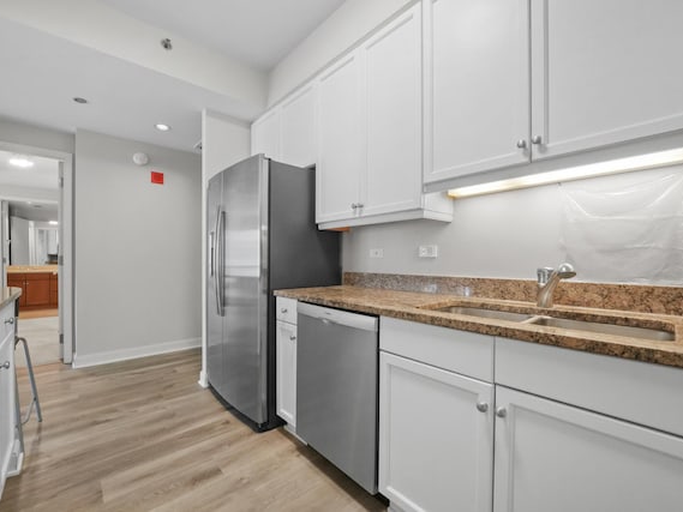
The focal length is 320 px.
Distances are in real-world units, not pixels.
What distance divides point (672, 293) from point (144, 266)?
4214mm

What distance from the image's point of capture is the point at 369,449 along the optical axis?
4.70ft

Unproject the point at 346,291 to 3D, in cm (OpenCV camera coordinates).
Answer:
(2, 23, 200)

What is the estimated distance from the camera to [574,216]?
4.87ft

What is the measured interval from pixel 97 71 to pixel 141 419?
2.47 m

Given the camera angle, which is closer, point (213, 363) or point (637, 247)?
point (637, 247)

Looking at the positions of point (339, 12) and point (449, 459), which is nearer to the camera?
point (449, 459)

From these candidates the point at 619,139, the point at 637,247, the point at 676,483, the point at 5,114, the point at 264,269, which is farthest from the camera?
the point at 5,114

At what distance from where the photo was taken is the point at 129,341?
3.43 m

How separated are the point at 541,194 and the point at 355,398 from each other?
52.1 inches

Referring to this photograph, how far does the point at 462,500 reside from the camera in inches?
44.2

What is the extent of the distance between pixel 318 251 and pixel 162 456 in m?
1.55

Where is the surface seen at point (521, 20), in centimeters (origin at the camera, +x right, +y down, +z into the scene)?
(71, -93, 130)

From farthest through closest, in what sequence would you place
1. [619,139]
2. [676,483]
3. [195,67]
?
1. [195,67]
2. [619,139]
3. [676,483]

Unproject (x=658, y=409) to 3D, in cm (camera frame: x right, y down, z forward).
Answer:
(73, 36, 78)

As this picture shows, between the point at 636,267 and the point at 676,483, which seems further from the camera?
the point at 636,267

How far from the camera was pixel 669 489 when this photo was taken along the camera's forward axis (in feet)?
2.55

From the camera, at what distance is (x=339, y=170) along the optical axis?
6.92ft

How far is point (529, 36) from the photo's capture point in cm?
128

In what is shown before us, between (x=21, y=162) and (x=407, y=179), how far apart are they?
5.66 meters

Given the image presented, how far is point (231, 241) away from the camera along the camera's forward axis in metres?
2.25

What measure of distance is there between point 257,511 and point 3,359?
1362 millimetres

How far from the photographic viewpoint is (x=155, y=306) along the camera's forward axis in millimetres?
3638
